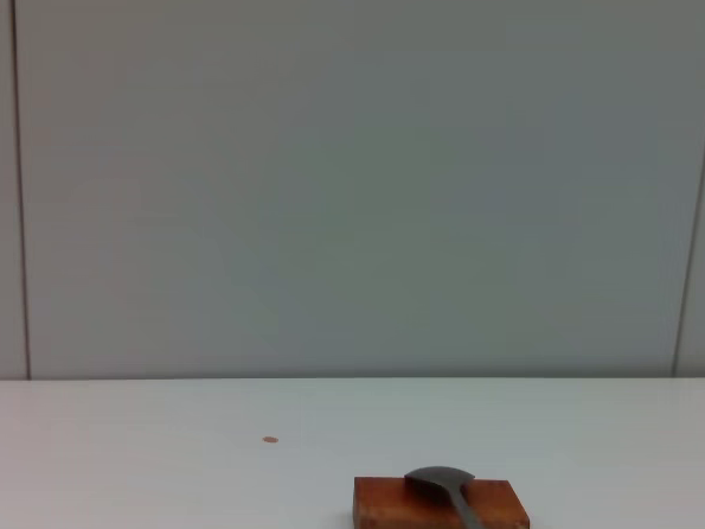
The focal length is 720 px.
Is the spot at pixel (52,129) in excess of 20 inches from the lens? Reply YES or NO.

NO

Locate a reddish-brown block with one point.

(384,510)

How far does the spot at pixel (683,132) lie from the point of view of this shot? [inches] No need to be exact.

17 inches

